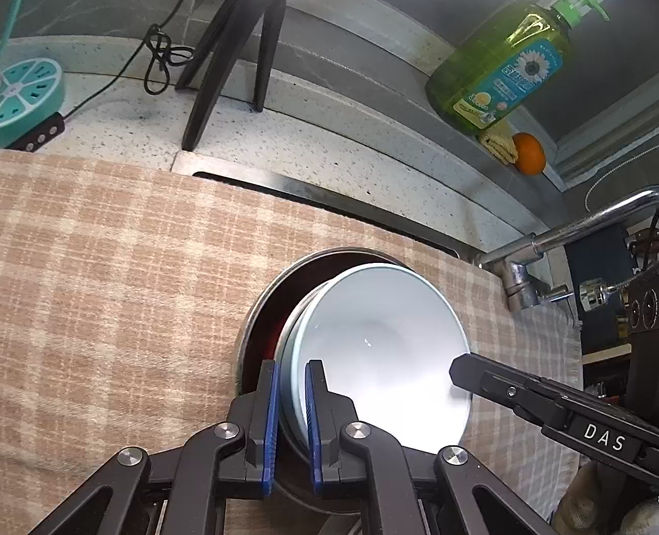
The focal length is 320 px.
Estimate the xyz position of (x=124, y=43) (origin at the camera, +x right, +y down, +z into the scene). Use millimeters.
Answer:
(-201, -241, 213)

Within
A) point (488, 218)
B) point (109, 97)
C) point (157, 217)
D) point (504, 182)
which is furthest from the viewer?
point (488, 218)

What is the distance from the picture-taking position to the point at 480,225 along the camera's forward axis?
0.47 metres

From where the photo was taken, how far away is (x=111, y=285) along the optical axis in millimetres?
163

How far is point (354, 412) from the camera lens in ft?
0.29

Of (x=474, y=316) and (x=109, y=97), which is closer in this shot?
(x=109, y=97)

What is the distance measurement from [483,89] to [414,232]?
0.20 meters

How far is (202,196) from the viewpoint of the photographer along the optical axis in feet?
0.71

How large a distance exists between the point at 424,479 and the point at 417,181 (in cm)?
40.5

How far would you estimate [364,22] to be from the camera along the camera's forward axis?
12.78 inches

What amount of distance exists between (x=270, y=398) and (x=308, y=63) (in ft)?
1.06

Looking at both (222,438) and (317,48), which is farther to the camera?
(317,48)

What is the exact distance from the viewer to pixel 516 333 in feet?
1.21

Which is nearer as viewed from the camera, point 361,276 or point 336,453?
point 336,453

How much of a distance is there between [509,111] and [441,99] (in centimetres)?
9.2

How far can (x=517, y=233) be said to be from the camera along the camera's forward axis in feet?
1.79

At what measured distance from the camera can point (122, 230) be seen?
0.587 ft

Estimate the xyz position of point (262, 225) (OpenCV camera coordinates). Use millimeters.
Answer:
(-51, -32, 234)

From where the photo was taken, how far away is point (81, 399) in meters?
0.13

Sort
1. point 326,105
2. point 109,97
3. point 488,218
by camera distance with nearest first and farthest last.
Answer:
point 109,97 → point 326,105 → point 488,218

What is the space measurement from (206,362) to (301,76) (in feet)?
0.98

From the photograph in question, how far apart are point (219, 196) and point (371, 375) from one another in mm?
166

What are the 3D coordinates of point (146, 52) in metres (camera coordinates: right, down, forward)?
(-0.179, -0.231, 0.230)
